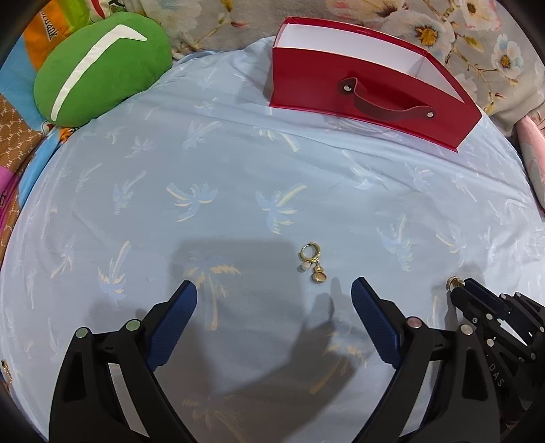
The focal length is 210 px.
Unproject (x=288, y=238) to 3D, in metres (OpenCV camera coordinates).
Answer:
(0.012, 0.013, 0.155)

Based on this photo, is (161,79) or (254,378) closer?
(254,378)

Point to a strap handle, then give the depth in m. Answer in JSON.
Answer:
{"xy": [377, 110], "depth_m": 0.199}

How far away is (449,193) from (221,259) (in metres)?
0.266

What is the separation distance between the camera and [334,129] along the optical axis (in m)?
0.229

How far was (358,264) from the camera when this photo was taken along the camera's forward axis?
0.144 m

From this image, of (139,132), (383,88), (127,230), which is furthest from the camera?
(139,132)

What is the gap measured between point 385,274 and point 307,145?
0.140 m

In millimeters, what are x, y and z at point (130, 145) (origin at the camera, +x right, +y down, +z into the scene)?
(-187, -100, 217)

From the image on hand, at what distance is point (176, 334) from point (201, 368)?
47 millimetres

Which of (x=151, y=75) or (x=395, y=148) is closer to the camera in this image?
(x=395, y=148)

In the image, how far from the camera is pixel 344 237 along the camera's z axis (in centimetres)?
15.6

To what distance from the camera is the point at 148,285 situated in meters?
0.131

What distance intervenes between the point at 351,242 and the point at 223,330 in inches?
4.40

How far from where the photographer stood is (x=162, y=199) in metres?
0.172

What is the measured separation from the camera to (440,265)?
0.142m

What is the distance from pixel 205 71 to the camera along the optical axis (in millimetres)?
299

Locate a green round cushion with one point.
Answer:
[99, 68]

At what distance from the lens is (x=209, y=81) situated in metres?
0.290
